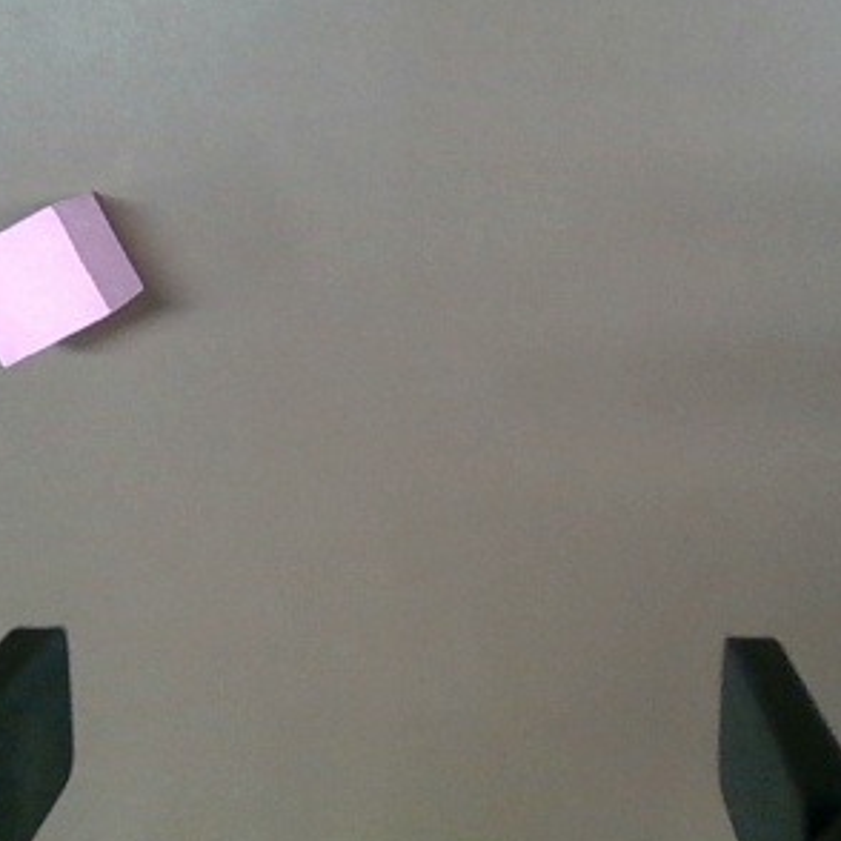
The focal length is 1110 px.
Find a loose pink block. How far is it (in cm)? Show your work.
Position in the image: (44, 281)
Edges: (17, 224), (74, 333)
Span in the image = √((74 - 17)² + (333 - 224)²) = 123 px
Real span ≈ 5.9 cm
Depth = focal length · real span / span in the image = 1110 · 5.9 / 123 = 53.2 cm
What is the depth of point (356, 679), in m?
0.636
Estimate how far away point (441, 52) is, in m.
0.572
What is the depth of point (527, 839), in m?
0.655
